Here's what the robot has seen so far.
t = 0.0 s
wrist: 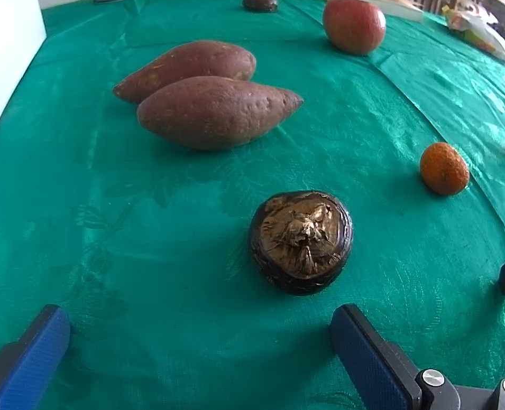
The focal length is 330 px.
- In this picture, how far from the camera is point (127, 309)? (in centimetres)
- approx. 11.0 cm
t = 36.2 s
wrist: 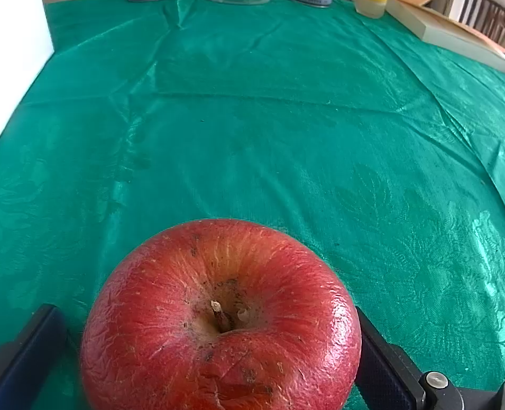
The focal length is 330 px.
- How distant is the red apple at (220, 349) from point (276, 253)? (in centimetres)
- approx. 2.6 cm
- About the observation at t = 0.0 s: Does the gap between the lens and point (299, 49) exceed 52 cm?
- no
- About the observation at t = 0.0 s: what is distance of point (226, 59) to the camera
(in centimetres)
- approx. 18.6 cm
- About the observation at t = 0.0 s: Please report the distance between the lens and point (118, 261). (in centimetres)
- approx. 12.3 cm
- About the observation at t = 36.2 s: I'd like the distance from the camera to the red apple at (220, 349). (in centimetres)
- approx. 5.8 cm
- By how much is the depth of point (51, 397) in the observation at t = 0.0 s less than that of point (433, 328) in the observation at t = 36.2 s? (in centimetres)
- 3.7 cm
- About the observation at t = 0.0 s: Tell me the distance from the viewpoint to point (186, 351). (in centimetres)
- approx. 10.3 cm
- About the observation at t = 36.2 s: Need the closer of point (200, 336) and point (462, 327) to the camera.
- point (200, 336)
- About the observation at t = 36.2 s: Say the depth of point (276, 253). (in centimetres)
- approx. 7.5 cm
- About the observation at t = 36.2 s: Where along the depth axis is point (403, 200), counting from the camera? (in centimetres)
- approx. 16.3 cm
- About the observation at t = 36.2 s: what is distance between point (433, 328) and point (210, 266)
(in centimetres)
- approx. 10.8 cm
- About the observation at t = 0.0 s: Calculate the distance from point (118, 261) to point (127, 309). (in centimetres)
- approx. 2.2 cm
